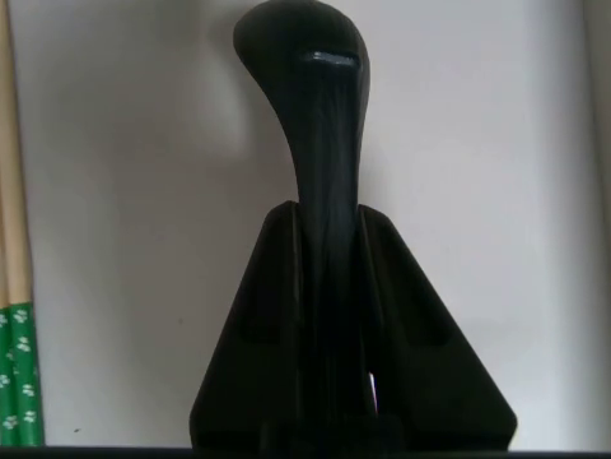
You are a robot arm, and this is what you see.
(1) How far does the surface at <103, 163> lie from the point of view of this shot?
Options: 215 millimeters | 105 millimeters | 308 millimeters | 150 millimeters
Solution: 150 millimeters
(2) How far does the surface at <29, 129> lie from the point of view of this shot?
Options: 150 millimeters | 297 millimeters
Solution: 150 millimeters
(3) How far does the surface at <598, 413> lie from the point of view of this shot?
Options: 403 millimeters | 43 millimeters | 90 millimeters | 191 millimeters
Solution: 191 millimeters
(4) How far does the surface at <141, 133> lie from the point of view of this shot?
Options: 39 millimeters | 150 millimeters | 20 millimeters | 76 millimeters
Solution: 150 millimeters
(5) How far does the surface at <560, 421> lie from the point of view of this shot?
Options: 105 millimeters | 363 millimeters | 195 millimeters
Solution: 195 millimeters
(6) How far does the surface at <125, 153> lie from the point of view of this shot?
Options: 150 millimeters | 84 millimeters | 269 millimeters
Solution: 150 millimeters
